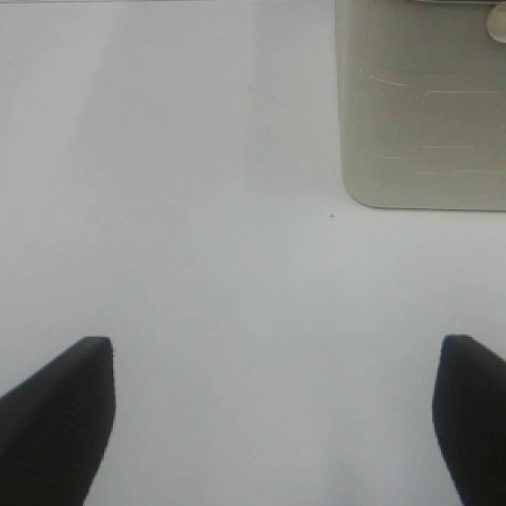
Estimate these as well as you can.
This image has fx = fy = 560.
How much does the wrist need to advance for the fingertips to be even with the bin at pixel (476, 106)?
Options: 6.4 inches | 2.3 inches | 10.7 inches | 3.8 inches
10.7 inches

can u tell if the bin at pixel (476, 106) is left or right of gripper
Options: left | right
right

